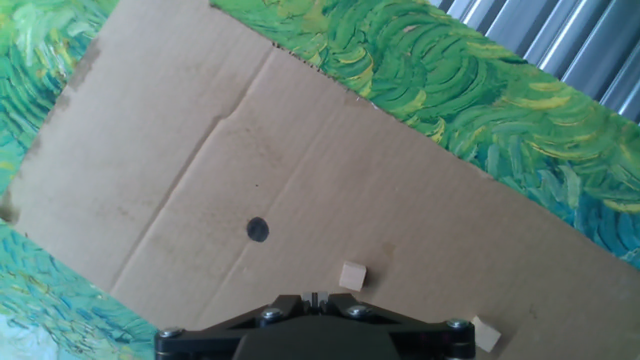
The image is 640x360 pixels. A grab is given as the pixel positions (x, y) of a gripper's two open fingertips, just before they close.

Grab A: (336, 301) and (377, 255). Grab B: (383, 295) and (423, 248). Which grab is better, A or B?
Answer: A

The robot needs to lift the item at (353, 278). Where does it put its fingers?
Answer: [[330, 267], [374, 279]]

